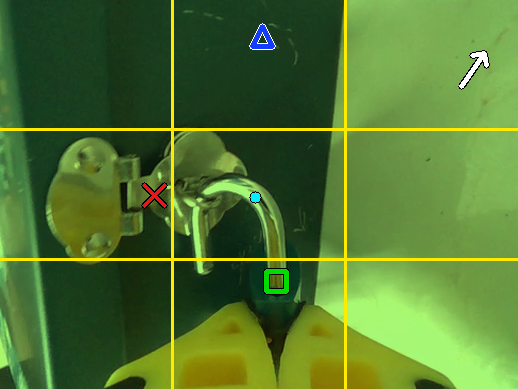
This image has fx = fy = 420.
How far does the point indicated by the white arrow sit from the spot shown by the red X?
6.9 cm.

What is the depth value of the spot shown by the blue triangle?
8.8 cm.

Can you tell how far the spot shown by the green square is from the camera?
8.4 cm.

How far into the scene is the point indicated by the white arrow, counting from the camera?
7.9 cm.

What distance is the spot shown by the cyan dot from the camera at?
7.9 cm.

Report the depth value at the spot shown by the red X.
7.9 cm.

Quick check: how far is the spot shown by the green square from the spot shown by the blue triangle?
5.1 cm.

